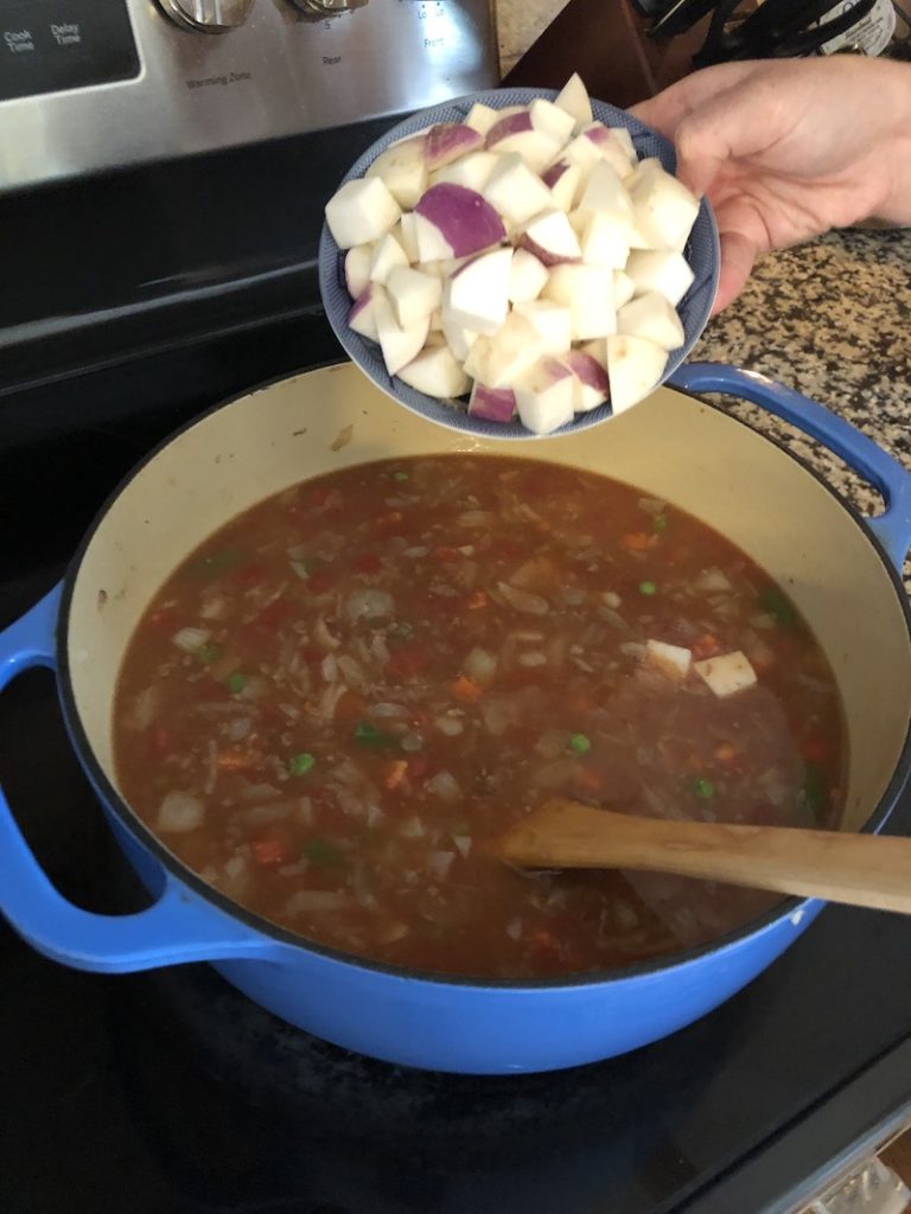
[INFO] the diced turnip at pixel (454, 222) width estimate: 2.7 cm
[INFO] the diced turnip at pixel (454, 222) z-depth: 61.8 cm
